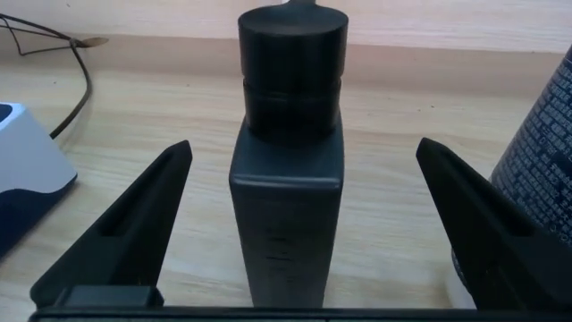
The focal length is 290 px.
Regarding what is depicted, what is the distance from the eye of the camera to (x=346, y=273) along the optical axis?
0.170 metres

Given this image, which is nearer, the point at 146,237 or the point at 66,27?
the point at 146,237

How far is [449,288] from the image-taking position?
16.0 cm

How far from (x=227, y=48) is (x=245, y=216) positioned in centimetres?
37.6

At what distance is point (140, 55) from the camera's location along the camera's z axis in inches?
16.05

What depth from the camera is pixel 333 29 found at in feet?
0.212

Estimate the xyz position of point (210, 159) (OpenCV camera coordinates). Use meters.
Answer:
(-0.063, -0.001, 0.242)

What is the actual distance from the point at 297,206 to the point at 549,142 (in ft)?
0.289

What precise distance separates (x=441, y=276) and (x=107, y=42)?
53.4cm

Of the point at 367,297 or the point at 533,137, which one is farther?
the point at 367,297

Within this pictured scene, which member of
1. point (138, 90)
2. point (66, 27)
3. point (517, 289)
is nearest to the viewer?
point (517, 289)

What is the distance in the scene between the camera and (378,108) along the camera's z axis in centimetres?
29.0

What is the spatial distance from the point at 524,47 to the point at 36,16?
741 mm

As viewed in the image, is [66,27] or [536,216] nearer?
[536,216]

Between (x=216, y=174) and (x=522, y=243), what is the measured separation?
19.3 cm

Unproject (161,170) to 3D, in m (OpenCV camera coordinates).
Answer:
(-0.043, 0.003, 0.100)

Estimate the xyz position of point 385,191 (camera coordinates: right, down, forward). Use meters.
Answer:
(0.073, 0.023, 0.214)

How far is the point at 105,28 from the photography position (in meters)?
0.479

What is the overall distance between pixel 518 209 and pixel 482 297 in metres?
0.027

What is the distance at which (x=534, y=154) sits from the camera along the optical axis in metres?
0.102

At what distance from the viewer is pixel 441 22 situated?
370 millimetres

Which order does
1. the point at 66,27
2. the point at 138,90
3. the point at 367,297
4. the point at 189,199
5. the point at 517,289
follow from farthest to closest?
the point at 66,27, the point at 138,90, the point at 189,199, the point at 367,297, the point at 517,289

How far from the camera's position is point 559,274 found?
0.219 ft
